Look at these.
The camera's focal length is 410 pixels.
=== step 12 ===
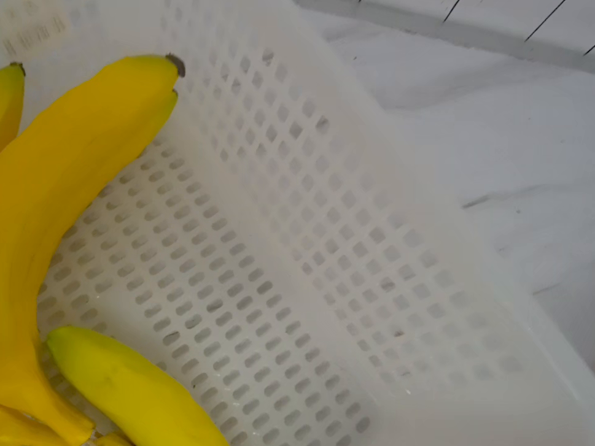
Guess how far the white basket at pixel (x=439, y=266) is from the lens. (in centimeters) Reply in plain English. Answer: The camera is 18.8 centimeters from the white basket at pixel (x=439, y=266).
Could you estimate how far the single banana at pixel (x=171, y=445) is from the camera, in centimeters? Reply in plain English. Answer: Roughly 17.3 centimeters from the viewpoint.
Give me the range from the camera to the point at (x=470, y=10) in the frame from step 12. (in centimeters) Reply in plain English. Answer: 39.4 centimeters, roughly.
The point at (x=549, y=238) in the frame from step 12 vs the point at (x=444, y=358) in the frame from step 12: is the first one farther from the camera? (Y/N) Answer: Y
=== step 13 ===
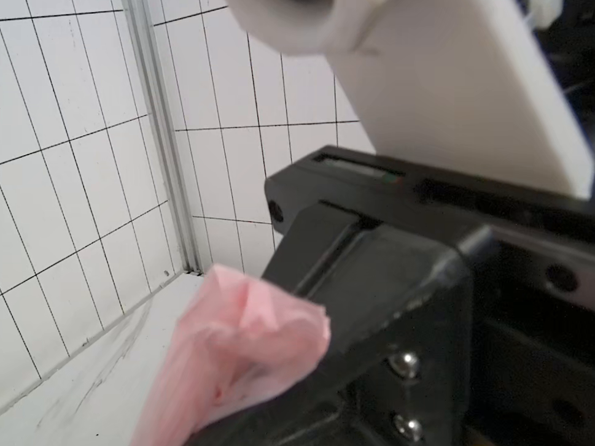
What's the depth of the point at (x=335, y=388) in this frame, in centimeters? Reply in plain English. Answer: The depth is 8.3 centimeters.
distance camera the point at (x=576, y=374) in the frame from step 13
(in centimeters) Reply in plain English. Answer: 9.1 centimeters or so.
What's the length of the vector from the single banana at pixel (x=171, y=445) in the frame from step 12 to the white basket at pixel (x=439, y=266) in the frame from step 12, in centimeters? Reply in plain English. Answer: The distance is about 14.0 centimeters.
